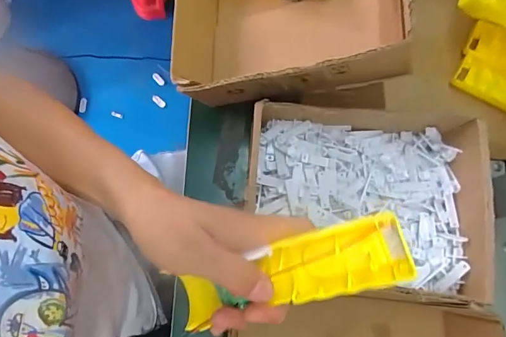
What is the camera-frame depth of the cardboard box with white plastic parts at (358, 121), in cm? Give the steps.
Edges: (244, 205), (494, 203)
Physical size across the view ≈ 24.4 cm
Apparent size = sqrt((494 - 244)^2 + (205 - 203)^2) = 250 px
Focal length ≈ 380 px
Distance from the camera = focal length * physical size / apparent size = 380 * 24.4 / 250 = 37.1 cm
